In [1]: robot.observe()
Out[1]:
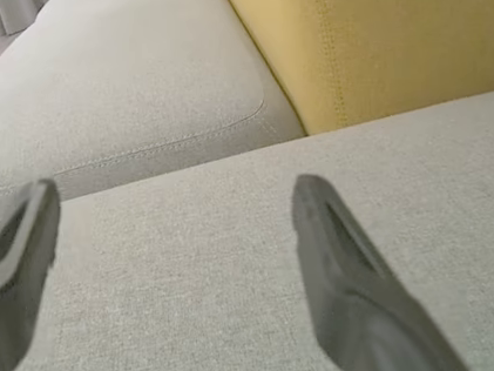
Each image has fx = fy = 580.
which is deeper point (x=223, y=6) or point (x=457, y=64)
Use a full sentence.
Of point (x=223, y=6) and point (x=457, y=64), the more distant from the viewpoint is point (x=223, y=6).

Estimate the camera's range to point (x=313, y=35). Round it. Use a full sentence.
In this image, the depth of point (x=313, y=35) is roughly 59 centimetres.

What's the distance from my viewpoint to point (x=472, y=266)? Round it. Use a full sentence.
Point (x=472, y=266) is at a depth of 30 centimetres.

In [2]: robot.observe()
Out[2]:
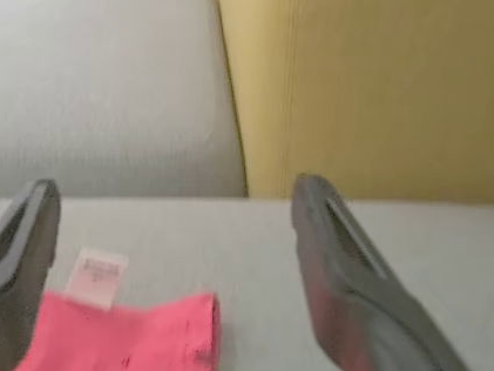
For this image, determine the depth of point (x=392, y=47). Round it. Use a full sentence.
From the lens, point (x=392, y=47) is about 49 centimetres away.

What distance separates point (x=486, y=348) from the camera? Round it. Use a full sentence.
The range from the camera to point (x=486, y=348) is 32 centimetres.

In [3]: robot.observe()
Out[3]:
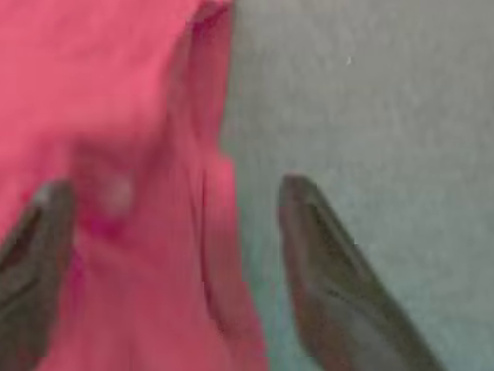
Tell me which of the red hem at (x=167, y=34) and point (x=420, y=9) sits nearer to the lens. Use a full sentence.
Of the red hem at (x=167, y=34) and point (x=420, y=9), the one in front from the camera's view is the red hem at (x=167, y=34).

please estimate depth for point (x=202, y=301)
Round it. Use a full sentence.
The picture puts point (x=202, y=301) at a depth of 14 centimetres.

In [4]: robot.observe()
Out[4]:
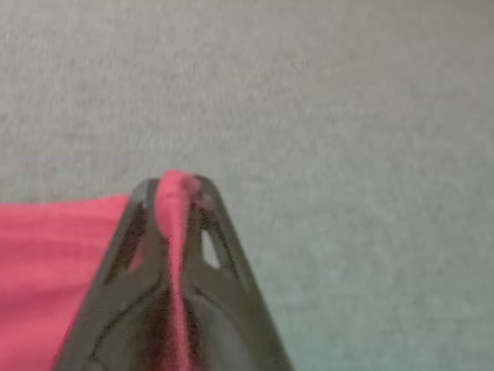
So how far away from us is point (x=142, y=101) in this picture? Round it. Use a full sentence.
In camera coordinates, point (x=142, y=101) has a depth of 20 centimetres.

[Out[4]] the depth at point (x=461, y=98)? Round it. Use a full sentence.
From the lens, point (x=461, y=98) is about 23 centimetres away.

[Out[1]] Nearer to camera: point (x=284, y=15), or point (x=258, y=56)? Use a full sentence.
Depth-wise, of point (x=284, y=15) and point (x=258, y=56), the nearer is point (x=284, y=15).

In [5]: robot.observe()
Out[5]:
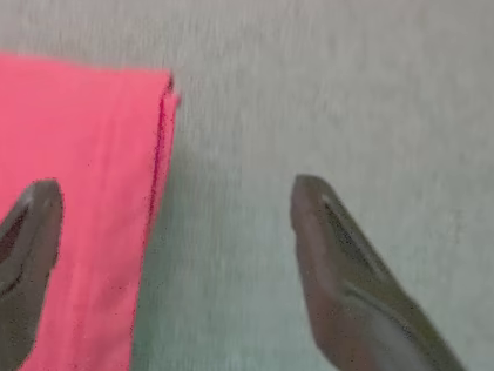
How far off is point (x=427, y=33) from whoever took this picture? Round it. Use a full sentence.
Point (x=427, y=33) has a depth from the camera of 23 centimetres.

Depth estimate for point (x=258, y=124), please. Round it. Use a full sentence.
Measured from the camera, point (x=258, y=124) is 20 centimetres away.

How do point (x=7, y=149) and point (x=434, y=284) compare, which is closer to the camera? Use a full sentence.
Looking at point (x=7, y=149) and point (x=434, y=284), the camera sits closer to point (x=7, y=149).

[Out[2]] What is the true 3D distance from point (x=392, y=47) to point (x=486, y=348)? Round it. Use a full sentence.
Measured in 3D, the distance from point (x=392, y=47) to point (x=486, y=348) is 26 centimetres.

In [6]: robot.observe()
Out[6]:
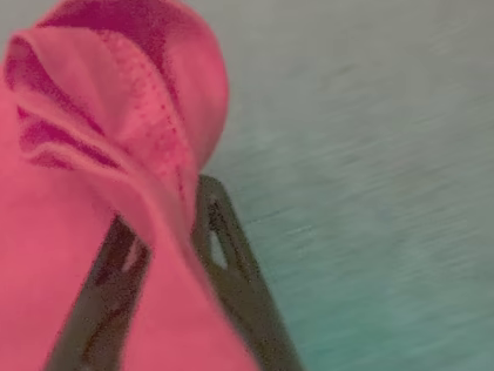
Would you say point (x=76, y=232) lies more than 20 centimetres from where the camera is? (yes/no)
No

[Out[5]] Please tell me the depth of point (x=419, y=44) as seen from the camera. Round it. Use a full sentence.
Point (x=419, y=44) lies at roughly 23 centimetres from the camera.

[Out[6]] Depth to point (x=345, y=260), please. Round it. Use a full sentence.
In camera coordinates, point (x=345, y=260) has a depth of 15 centimetres.

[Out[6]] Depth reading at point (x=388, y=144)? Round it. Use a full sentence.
The estimated depth of point (x=388, y=144) from the camera is 16 centimetres.

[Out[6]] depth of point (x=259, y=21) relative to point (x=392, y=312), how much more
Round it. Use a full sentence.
The distance from the camera to point (x=259, y=21) exceeds that to point (x=392, y=312) by 4 centimetres.

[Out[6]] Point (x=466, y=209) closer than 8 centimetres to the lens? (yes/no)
No

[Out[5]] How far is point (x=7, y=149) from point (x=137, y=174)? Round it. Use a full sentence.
The estimated distance from point (x=137, y=174) to point (x=7, y=149) is 4 centimetres.

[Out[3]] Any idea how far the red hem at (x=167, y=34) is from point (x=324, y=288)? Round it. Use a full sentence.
The estimated distance from point (x=324, y=288) to the red hem at (x=167, y=34) is 12 centimetres.

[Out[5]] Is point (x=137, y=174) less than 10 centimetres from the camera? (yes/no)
No

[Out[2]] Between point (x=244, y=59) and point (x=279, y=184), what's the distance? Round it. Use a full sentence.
From point (x=244, y=59) to point (x=279, y=184) it is 16 centimetres.

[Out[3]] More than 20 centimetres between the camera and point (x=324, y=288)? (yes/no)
No

